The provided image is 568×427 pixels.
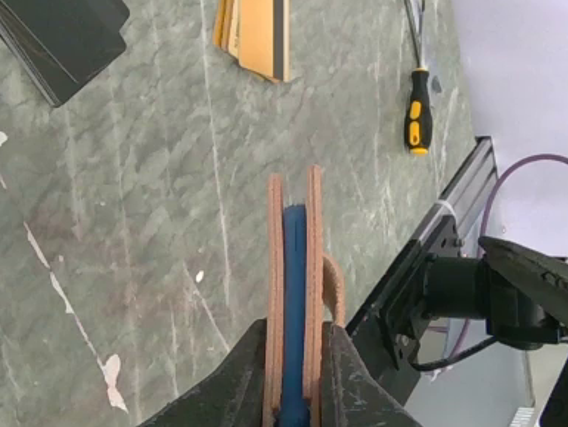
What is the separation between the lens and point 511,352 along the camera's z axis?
937 millimetres

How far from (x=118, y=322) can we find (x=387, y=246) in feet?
1.046

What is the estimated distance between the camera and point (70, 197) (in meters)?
0.317

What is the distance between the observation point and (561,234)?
870 mm

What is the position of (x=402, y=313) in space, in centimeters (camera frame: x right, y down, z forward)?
(11.4, 9.6, 60.1)

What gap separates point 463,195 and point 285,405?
70.9 cm

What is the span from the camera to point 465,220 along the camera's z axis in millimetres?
770

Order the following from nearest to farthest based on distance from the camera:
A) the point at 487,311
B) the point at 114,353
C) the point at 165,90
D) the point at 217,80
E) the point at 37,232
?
the point at 37,232, the point at 114,353, the point at 165,90, the point at 217,80, the point at 487,311

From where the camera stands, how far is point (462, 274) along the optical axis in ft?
2.017

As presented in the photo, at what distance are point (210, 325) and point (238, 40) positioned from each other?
0.591 feet

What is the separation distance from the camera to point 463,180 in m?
0.768

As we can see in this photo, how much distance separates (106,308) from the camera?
33.2 cm

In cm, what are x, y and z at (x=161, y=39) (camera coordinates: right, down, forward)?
(-6.7, -9.7, 36.9)

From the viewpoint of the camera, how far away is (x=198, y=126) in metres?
0.392

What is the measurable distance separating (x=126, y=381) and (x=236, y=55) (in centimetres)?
21.0

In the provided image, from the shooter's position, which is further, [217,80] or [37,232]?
[217,80]

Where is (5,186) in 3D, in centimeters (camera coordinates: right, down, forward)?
(-12.2, -1.1, 29.1)

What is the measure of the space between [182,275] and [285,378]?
281 mm

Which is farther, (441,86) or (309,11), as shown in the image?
(441,86)

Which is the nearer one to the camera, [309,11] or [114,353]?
[114,353]

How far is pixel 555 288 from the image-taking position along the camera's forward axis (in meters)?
0.178

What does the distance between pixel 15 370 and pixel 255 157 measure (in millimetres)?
208

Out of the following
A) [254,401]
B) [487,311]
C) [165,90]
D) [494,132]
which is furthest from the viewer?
[494,132]
